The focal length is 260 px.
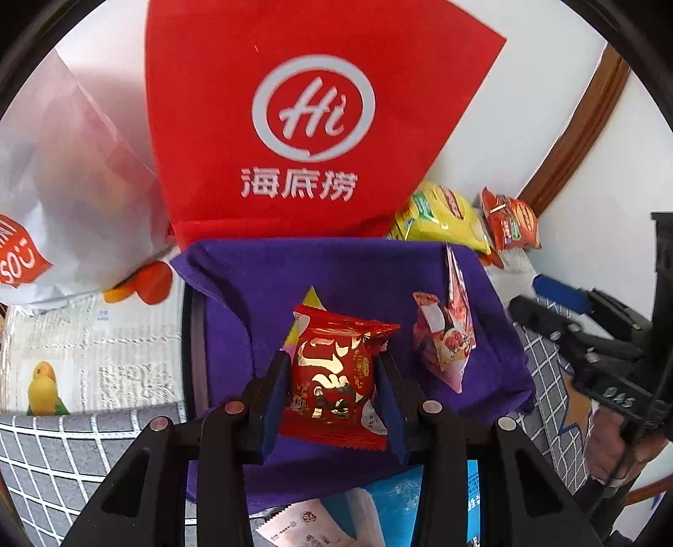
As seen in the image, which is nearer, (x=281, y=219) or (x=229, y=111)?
(x=229, y=111)

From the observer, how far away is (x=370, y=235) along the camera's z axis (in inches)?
10.60

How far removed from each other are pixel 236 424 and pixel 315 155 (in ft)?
0.59

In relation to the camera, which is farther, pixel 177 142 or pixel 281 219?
pixel 281 219

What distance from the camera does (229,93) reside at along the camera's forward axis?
11.4cm

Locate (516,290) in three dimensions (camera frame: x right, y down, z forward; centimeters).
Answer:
(30.8, -0.4, 35.1)

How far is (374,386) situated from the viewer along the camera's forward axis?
4.20 inches

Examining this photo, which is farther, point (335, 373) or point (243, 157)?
point (243, 157)

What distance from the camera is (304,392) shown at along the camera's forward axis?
3.96 inches

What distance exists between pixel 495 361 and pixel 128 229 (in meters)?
0.40

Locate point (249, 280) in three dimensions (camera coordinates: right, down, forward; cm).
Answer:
(-7.5, -1.0, 22.8)

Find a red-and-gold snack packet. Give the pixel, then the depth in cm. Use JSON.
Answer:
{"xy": [336, 374], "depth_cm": 10.1}

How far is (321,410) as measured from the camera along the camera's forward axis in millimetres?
99

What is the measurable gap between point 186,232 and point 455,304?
282 millimetres

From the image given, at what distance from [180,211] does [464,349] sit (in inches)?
10.26

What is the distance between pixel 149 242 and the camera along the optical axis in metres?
0.20

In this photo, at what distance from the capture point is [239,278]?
22.5cm

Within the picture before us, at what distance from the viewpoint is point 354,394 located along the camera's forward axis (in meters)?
0.10
